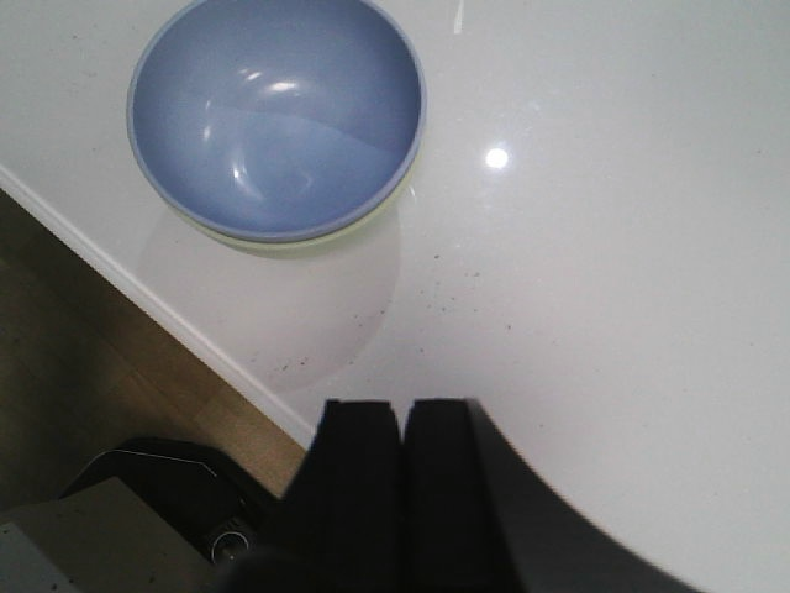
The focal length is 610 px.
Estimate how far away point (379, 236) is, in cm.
33.6
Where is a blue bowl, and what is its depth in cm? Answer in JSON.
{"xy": [279, 110], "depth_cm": 33.9}
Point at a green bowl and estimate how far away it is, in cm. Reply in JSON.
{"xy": [310, 245], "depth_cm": 26.9}
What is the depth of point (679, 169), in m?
0.35
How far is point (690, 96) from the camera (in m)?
0.36
